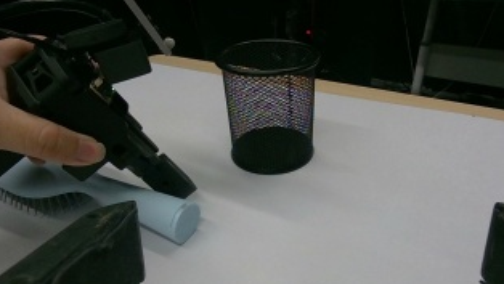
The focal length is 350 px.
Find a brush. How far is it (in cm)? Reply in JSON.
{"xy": [39, 188], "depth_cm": 26.5}
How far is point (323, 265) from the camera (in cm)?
23.7
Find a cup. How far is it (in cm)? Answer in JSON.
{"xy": [275, 73], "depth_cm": 26.4}
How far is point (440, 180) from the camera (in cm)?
30.8
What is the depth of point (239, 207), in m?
0.288
